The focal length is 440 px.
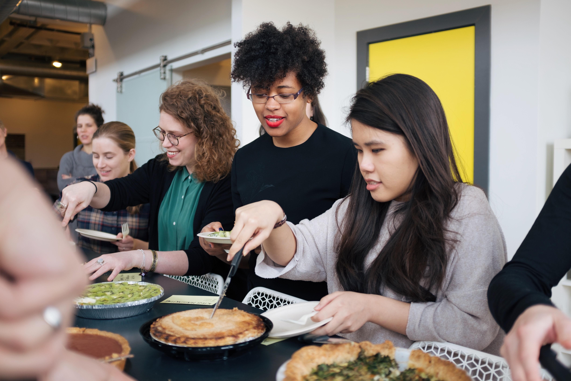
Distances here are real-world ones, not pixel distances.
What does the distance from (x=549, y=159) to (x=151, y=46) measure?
4.36 metres

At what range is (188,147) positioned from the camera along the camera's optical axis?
7.20ft

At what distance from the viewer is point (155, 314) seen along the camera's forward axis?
128 cm

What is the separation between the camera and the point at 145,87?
5227 millimetres

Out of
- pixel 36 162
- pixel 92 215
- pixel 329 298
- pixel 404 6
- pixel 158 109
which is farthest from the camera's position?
pixel 36 162

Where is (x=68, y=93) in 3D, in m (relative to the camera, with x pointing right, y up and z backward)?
(-5.75, 2.56, -11.62)

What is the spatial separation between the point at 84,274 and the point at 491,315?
1053mm

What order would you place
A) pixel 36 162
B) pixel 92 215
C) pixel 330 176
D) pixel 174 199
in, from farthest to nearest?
1. pixel 36 162
2. pixel 92 215
3. pixel 174 199
4. pixel 330 176

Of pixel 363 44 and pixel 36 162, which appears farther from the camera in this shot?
pixel 36 162

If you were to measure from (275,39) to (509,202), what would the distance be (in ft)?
5.76

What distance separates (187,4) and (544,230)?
169 inches

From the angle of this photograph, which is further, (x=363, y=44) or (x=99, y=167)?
(x=363, y=44)

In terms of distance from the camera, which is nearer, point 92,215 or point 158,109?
point 92,215

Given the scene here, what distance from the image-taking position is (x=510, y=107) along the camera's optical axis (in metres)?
2.62

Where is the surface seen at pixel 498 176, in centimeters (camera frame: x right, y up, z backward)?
(131, 8, -269)

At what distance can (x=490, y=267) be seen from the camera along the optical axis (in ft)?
3.70

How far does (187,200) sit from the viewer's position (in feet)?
7.21

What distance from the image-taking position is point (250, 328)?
0.96 meters

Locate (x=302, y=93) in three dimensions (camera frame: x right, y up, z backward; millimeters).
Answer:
(71, 392, -1773)

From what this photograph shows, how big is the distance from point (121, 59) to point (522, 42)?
492 cm

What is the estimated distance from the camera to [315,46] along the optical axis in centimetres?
187

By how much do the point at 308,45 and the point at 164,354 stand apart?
134 centimetres

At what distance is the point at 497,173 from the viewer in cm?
269
